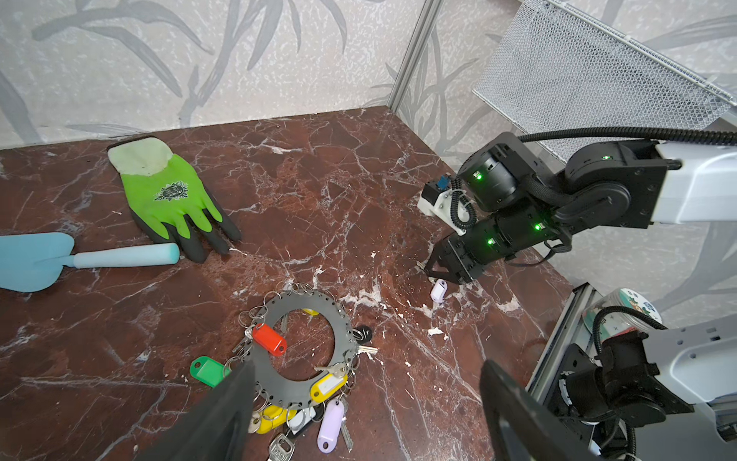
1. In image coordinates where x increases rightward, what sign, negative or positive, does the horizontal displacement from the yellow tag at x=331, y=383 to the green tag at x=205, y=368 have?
Negative
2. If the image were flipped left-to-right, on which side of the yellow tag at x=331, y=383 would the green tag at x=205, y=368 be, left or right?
Right
